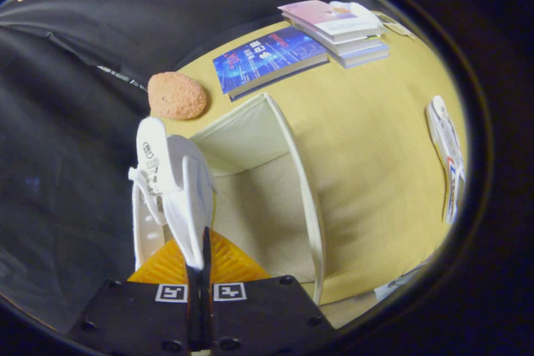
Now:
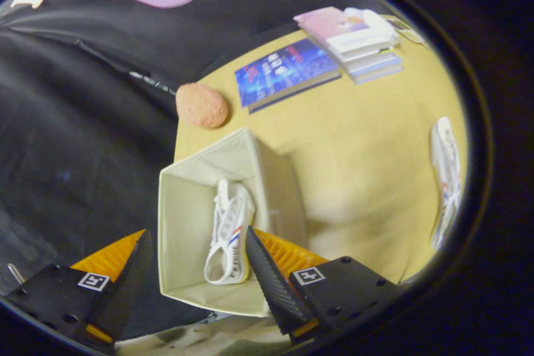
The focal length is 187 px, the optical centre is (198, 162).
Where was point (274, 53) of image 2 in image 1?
[256, 40]
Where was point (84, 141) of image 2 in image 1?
[45, 140]
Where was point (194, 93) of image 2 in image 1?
[169, 81]
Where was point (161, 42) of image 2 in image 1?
[134, 33]
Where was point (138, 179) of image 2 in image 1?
[106, 182]
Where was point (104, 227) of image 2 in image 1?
[72, 238]
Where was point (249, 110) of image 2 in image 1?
[231, 97]
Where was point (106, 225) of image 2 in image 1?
[74, 236]
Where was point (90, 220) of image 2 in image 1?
[56, 230]
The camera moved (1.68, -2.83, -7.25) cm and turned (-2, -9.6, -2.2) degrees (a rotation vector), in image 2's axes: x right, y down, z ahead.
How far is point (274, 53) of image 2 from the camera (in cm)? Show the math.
Match in image 1: (256, 40)
Lens distortion: too large to triangulate
Depth by eye ≈ 40.6 cm
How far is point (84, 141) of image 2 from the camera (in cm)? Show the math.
Match in image 1: (45, 140)
Lens distortion: too large to triangulate
Depth by eye ≈ 59.4 cm
